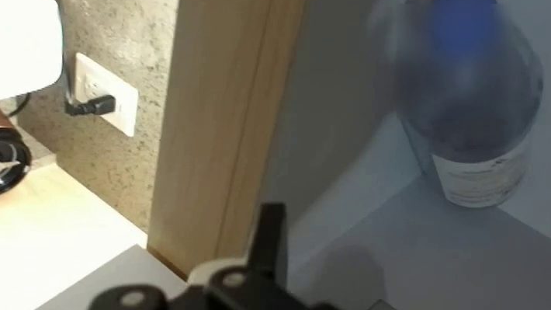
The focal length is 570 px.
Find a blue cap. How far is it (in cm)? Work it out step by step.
Pixel: (463, 19)
Edges: (429, 25), (499, 13)
Span in pixels = sqrt((499 - 429)**2 + (25 - 13)**2) = 71 px
Real span ~ 3.1 cm
Distance from the camera = focal length * real span / span in pixels = 570 * 3.1 / 71 = 24.9 cm
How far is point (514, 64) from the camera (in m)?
0.282
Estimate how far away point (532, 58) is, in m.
0.302
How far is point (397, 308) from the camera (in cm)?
36.4
